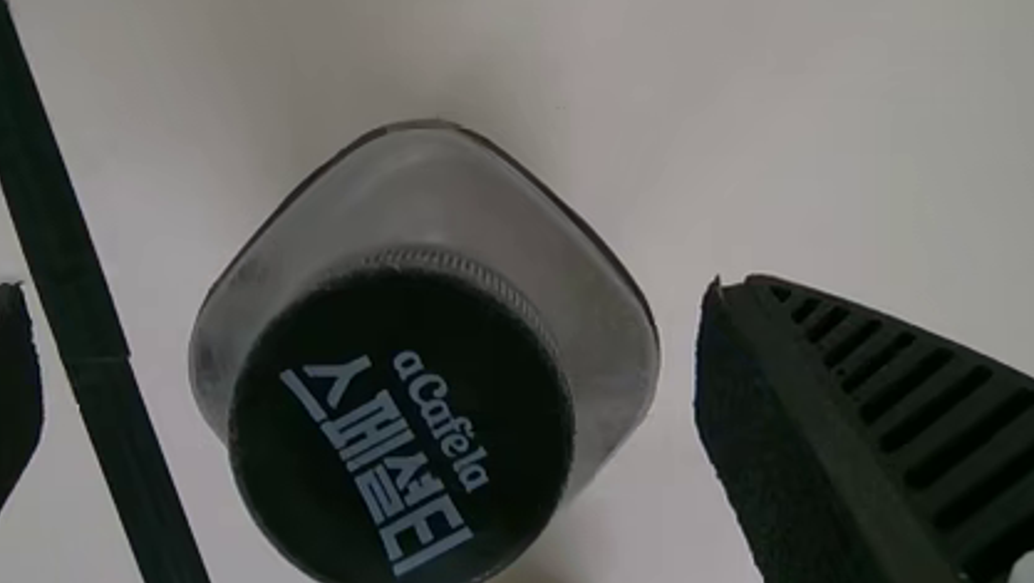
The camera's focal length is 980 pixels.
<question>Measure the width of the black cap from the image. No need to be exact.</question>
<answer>4 centimetres</answer>
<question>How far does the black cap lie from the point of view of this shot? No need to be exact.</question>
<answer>11 centimetres</answer>
